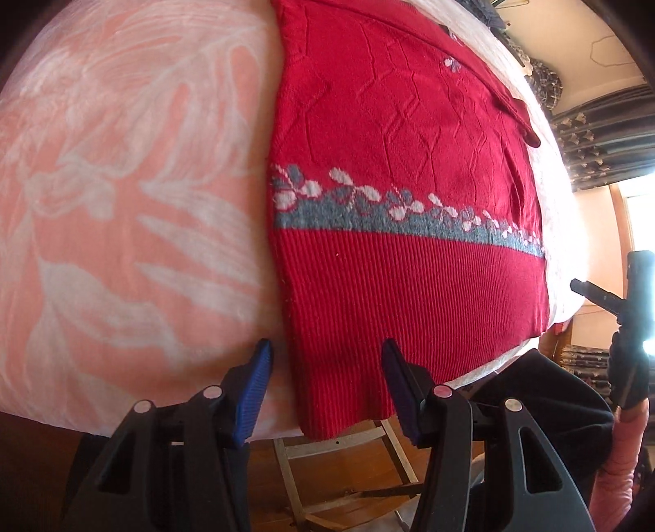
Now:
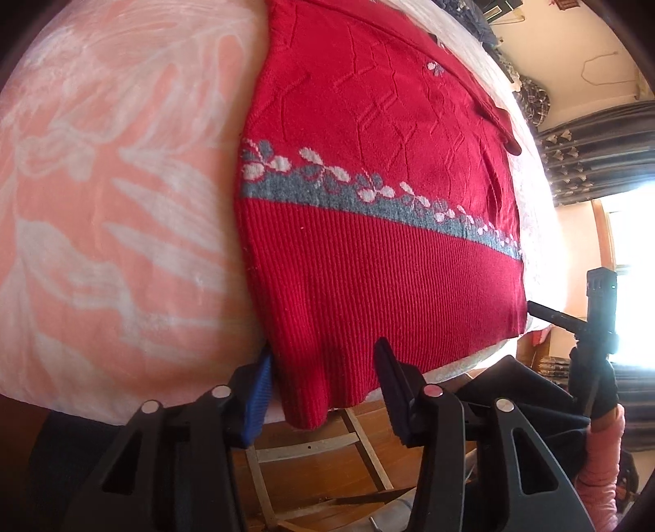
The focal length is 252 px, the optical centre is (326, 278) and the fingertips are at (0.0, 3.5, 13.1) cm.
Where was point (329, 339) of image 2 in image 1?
[364, 359]
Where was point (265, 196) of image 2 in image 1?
[298, 225]
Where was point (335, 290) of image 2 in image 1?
[371, 312]
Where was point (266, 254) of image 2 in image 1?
[303, 284]
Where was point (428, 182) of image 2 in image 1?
[455, 190]
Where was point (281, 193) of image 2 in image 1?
[314, 220]
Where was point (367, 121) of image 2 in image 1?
[393, 132]
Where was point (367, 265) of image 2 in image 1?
[400, 284]
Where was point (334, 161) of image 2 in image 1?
[364, 179]
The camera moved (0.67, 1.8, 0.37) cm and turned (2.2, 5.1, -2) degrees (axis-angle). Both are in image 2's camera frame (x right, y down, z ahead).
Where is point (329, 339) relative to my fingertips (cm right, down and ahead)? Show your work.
Same point in image 1: (364, 359)
Lens distortion: small
Without the rotation = (364, 359) rotated by (-2.2, -5.1, 2) degrees = (339, 370)
Parallax in y = 370 - 339 = 31 px
Pixels from centre = 370 - 278 = 92 px
Depth = (focal length * move down - pixels from centre * move ahead) / parallax = (252 * 1.8 - 92 * 0.37) / 31 = (453.6 - 34.04) / 31 = 419.56 / 31 = 13.5 cm
Right of the camera = (x - centre x) * depth / focal length = (329 - 326) * 13.5 / 252 = 0.2 cm
Down from the camera = (y - centre y) * depth / focal length = (339 - 278) * 13.5 / 252 = 3.3 cm
Offset = (right, down, depth) - fingertips = (0.2, 3.3, 13.5) - (0.0, 3.5, 13.1) = (0.2, -0.2, 0.4) cm
Between the fingers? yes
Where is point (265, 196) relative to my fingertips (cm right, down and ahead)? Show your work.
Same point in image 1: (298, 225)
Lens distortion: too large to triangulate
Depth by eye ~ 11.5 cm
Right of the camera ~ -3.0 cm
Down from the camera ~ -4.0 cm
Offset = (right, down, depth) - fingertips = (-3.0, -4.0, 11.5) - (0.0, 3.5, 13.1) = (-3.0, -7.5, -1.6) cm
Between the fingers? no
